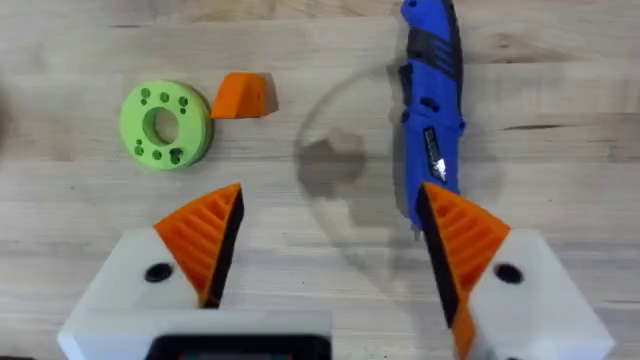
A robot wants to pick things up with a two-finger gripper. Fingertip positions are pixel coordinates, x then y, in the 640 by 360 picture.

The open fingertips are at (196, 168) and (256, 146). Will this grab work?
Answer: No

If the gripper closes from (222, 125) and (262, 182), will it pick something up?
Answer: No

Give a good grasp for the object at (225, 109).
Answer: [[204, 91], [266, 104]]

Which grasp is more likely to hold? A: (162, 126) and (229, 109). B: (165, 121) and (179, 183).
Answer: B

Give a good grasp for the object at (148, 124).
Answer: [[161, 70], [169, 122]]

